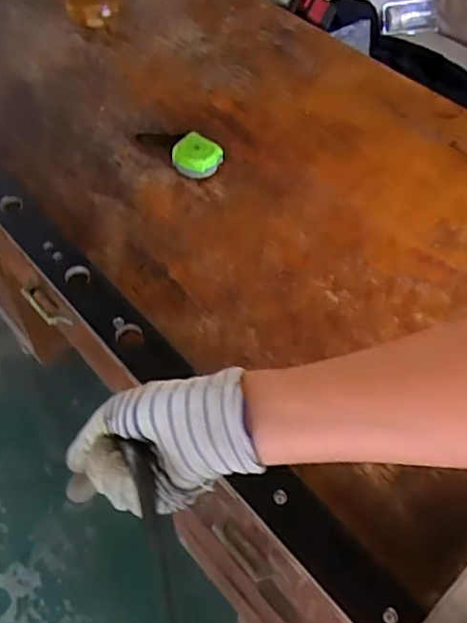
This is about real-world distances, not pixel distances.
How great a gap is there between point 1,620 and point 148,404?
3.370 feet

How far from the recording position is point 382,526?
510 millimetres

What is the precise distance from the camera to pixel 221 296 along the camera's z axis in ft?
2.093

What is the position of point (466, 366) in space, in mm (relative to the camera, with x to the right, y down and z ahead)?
(119, 28, 297)

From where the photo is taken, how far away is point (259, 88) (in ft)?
2.892

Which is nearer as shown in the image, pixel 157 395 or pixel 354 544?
pixel 157 395

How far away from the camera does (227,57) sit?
0.914 metres

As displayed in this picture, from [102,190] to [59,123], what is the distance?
152 mm

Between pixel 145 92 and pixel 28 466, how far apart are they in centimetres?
88.2

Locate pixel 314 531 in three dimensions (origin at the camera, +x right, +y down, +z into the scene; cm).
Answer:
(6.6, 17.9, 48.6)

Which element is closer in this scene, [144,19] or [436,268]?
[436,268]

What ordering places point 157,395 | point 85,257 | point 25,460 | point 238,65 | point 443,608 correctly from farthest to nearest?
point 25,460, point 238,65, point 85,257, point 443,608, point 157,395

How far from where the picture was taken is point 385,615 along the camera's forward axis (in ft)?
1.501

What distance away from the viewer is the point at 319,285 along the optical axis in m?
0.651

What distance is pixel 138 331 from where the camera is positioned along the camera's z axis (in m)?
0.602

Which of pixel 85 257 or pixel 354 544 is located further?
pixel 85 257

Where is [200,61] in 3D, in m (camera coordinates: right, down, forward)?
(-0.053, -0.400, 0.912)

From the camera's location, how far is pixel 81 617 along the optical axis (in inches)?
45.38

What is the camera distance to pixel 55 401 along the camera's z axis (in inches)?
55.60

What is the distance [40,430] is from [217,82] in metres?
0.905

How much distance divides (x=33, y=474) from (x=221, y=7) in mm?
1033

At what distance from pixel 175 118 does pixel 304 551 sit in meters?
0.600

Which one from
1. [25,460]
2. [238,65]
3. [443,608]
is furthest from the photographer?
[25,460]
